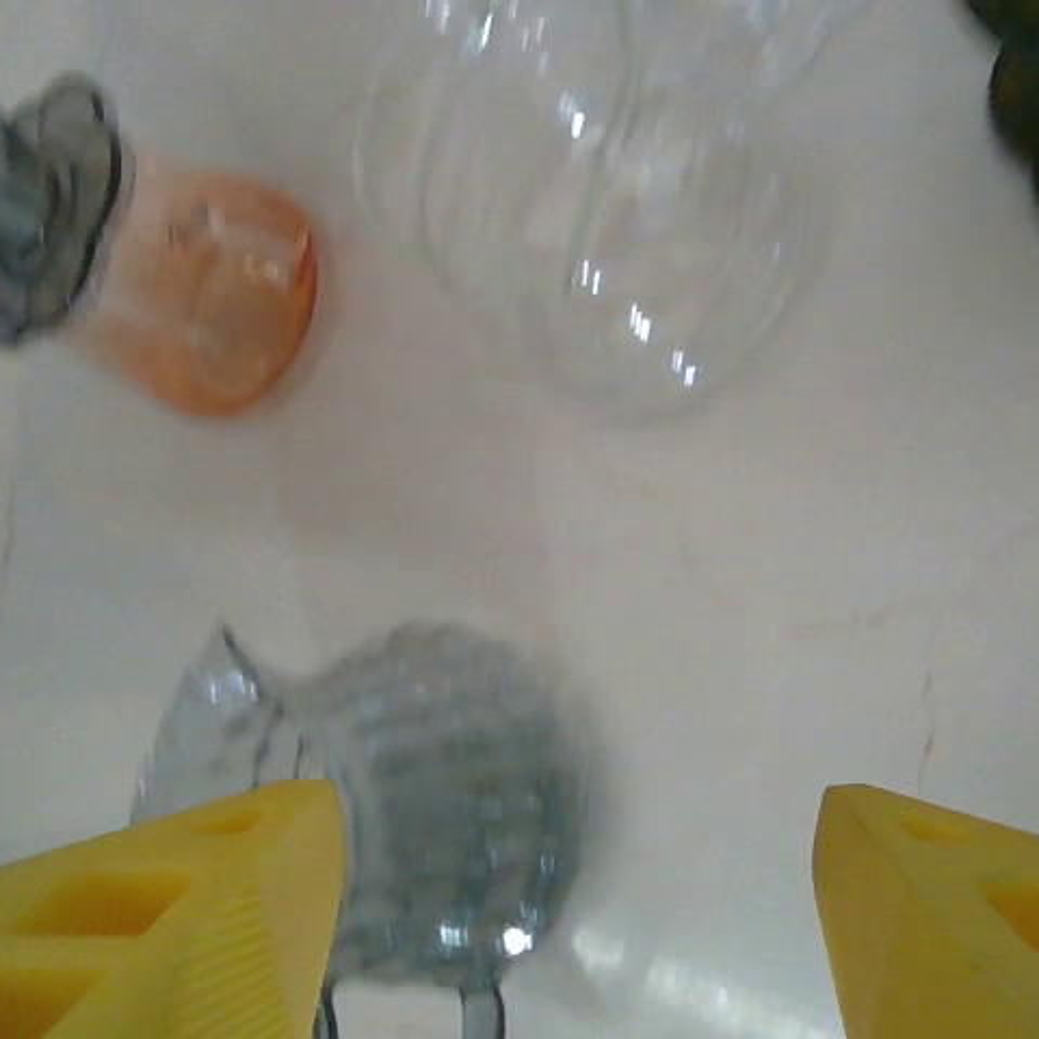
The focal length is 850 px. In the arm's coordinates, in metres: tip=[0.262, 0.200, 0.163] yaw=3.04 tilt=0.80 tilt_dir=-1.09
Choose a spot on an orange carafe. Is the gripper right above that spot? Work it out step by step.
Orange carafe: at (198, 304)
Going straight down, the gripper lands at: (860, 733)
Gap right in the picture ≈ -0.217 m
Gap up in the picture ≈ 0.149 m
Picture right, in the arm's axes = (cos(yaw), sin(yaw)) = (cos(3.04), sin(3.04)) = (-0.995, 0.101)
Picture up, in the arm's axes = (-sin(yaw), cos(yaw)) = (-0.101, -0.995)
Move = gap right × picture right + gap up × picture up = -0.217 × (-0.995, 0.101) + 0.149 × (-0.101, -0.995) = (0.201, -0.170) m
Goal = tip + move = (0.262, 0.200) + (0.201, -0.170) = (0.463, 0.030) m
Length of the move = √(0.201² + (-0.170)²) = 0.263 m
Lined up (within 0.02 m)? 0.263 ≥ 0.02, so no
